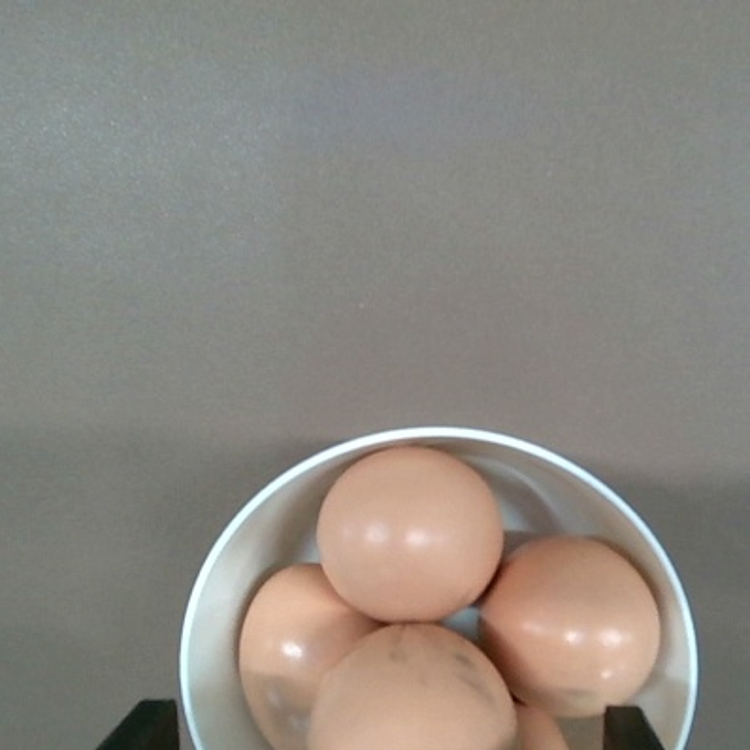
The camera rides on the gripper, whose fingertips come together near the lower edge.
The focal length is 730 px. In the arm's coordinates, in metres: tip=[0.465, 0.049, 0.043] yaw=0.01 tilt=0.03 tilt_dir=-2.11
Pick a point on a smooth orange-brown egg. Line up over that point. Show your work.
Smooth orange-brown egg: pixel (413, 749)
Spot straight below the gripper: (397, 720)
Offset right in the image ≈ 0.006 m
Offset up in the image ≈ 0.010 m (as if seen from straight overhead; perspective puts the point's pixel below the landing spot)
Image right, in the arm's axes = (cos(yaw), sin(yaw)) = (cos(0.01), sin(0.01)) = (1.000, 0.010)
Image up, in the arm's axes = (-sin(yaw), cos(yaw)) = (-0.010, 1.000)
Move = offset right × image right + offset up × image up = 0.006 × (1.000, 0.010) + 0.010 × (-0.010, 1.000) = (0.006, 0.010) m
New position = tip + move = (0.465, 0.049) + (0.006, 0.010) = (0.471, 0.059) m
Length of the move = √(0.006² + 0.010²) = 0.012 m
Lined up to begin with (within 0.02 m)? 0.012 < 0.02, so yes
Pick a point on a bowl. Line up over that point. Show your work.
Bowl: pixel (547, 494)
Spot straight below the gripper: (397, 720)
Offset right in the image ≈ 0.038 m
Offset up in the image ≈ 0.044 m
Image right, in the arm's axes = (cos(yaw), sin(yaw)) = (cos(0.01), sin(0.01)) = (1.000, 0.010)
Image up, in the arm's axes = (-sin(yaw), cos(yaw)) = (-0.010, 1.000)
Move = offset right × image right + offset up × image up = 0.038 × (1.000, 0.010) + 0.044 × (-0.010, 1.000) = (0.038, 0.044) m
New position = tip + move = (0.465, 0.049) + (0.038, 0.044) = (0.503, 0.093) m
Length of the move = √(0.038² + 0.044²) = 0.058 m
Lined up to begin with (within 0.02 m)? 0.058 ≥ 0.02, so no
